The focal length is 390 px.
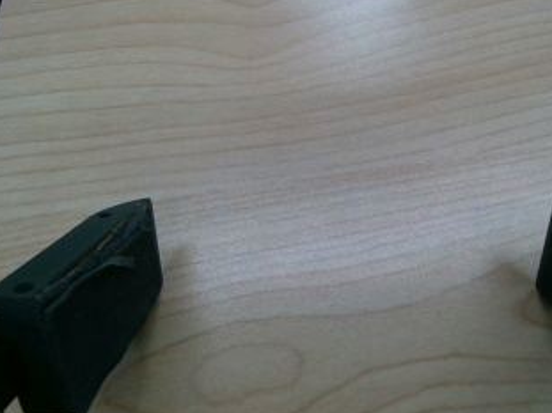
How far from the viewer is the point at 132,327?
0.08 metres

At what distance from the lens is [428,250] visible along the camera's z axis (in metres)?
0.10

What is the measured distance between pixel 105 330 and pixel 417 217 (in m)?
0.08

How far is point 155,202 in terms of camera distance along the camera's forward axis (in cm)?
11.0

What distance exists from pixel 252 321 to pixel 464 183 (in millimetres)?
68

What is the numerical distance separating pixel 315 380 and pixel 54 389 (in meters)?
0.05

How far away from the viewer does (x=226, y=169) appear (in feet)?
0.37

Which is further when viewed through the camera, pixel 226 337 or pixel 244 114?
pixel 244 114

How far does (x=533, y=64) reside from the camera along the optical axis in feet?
0.39

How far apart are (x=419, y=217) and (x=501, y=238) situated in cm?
2.2

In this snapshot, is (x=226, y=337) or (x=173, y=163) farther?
(x=173, y=163)

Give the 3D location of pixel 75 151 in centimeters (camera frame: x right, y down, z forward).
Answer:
(-5.9, -1.6, 12.0)

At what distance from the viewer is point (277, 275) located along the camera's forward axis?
3.88 inches

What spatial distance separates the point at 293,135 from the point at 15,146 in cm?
8.4

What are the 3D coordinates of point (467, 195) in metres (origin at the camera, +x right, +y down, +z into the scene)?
(0.053, -0.003, 0.102)

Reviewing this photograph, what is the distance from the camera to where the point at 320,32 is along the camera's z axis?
0.13 metres

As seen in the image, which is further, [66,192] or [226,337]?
[66,192]

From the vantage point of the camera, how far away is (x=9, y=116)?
0.418 ft

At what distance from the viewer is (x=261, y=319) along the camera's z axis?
0.09 m

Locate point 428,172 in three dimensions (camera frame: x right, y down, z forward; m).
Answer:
(0.043, -0.010, 0.106)

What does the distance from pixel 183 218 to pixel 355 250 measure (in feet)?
0.15
